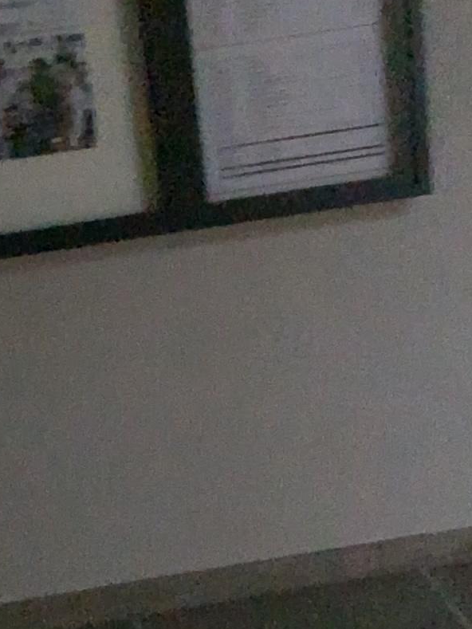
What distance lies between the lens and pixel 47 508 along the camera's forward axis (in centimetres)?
281

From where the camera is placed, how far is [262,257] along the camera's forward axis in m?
2.78

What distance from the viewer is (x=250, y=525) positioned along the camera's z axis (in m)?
2.93

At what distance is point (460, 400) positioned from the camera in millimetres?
2962

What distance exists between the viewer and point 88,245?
106 inches

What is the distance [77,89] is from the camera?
2.59 metres

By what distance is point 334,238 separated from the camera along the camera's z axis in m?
2.80

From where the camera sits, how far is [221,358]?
2.82 meters

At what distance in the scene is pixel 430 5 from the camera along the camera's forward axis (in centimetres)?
271
